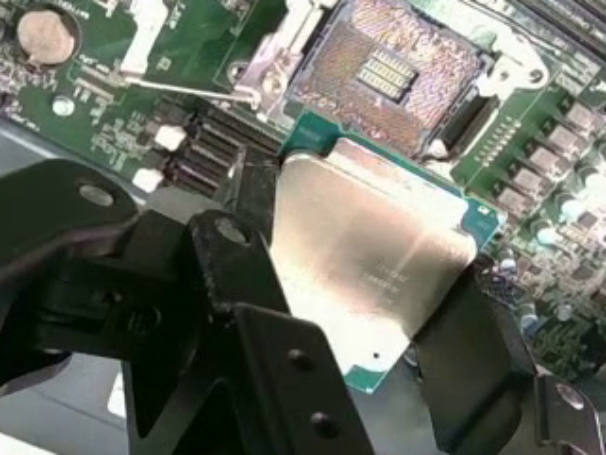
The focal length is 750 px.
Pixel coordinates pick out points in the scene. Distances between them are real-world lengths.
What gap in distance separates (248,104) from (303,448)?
22.6 centimetres

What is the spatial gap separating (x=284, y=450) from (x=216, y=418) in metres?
0.018

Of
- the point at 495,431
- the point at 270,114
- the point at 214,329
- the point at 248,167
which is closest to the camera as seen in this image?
the point at 214,329

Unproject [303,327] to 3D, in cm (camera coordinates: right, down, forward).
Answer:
(0.0, 1.3, 9.4)

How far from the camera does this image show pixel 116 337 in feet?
0.354

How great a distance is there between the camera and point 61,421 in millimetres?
194

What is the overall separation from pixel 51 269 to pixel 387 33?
0.199 m

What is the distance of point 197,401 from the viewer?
0.094m

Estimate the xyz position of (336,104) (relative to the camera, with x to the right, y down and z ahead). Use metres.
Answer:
(0.013, -0.046, 0.285)

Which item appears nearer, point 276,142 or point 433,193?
point 433,193

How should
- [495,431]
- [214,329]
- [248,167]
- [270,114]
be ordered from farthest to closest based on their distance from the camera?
1. [270,114]
2. [248,167]
3. [495,431]
4. [214,329]

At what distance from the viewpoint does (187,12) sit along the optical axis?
0.895ft

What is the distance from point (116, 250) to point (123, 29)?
0.190 metres

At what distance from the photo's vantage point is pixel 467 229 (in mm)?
153

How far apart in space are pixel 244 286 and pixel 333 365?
0.064 ft

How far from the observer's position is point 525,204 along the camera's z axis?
306 millimetres

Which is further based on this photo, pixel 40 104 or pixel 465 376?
pixel 40 104

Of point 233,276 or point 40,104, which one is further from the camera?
point 40,104

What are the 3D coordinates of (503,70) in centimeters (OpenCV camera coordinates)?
(7.3, -5.7, 27.5)

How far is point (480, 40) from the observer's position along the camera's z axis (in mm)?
273

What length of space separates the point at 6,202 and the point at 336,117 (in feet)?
0.662

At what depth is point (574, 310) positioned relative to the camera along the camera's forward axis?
334 mm

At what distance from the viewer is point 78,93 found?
0.289 meters
